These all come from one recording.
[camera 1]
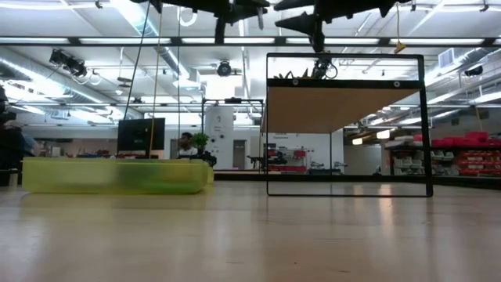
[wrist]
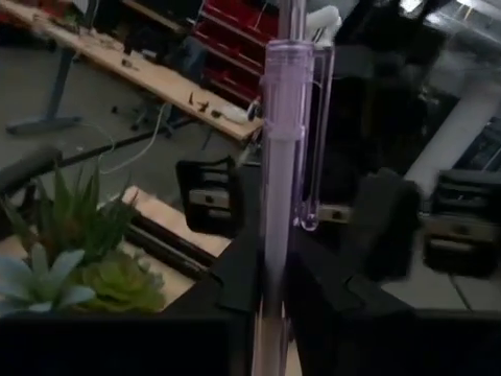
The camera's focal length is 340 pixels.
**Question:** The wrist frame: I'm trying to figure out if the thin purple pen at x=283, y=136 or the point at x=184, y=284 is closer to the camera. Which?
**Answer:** the thin purple pen at x=283, y=136

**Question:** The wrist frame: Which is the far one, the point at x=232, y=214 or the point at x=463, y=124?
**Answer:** the point at x=463, y=124

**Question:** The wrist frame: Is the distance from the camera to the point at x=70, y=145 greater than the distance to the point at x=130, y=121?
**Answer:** nope

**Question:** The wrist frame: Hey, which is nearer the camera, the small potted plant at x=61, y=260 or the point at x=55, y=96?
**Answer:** the small potted plant at x=61, y=260

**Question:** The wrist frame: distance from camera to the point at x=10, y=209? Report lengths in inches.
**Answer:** approximately 8.6 inches

